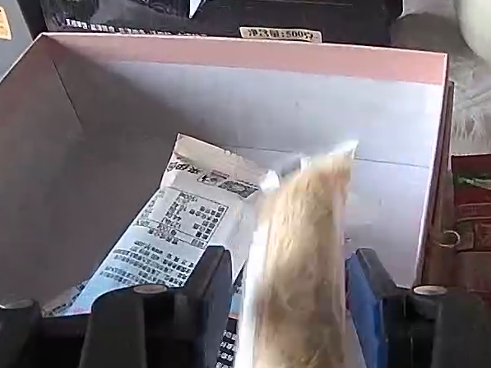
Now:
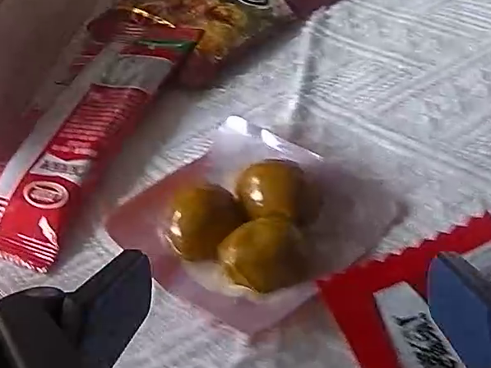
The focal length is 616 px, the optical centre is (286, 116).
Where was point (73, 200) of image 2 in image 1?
out of view
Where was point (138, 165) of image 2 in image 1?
out of view
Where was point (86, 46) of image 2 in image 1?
hidden
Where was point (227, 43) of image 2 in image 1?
out of view
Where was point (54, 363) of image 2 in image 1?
on the gripper
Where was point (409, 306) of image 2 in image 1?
out of view
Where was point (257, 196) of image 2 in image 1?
out of view
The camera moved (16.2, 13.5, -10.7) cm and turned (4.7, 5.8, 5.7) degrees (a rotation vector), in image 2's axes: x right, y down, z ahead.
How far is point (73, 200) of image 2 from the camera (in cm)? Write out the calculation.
In image 1: out of view, so can't triangulate
Estimated depth ≈ 22.0 cm
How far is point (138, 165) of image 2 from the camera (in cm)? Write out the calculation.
In image 1: out of view, so can't triangulate
Estimated depth ≈ 24.2 cm
